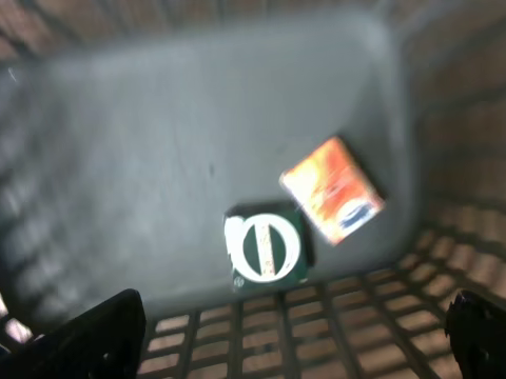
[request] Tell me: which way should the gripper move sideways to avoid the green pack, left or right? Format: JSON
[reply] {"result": "right"}
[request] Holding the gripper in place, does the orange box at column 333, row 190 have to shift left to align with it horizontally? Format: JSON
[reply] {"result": true}
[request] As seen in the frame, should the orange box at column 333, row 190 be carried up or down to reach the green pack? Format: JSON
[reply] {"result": "down"}
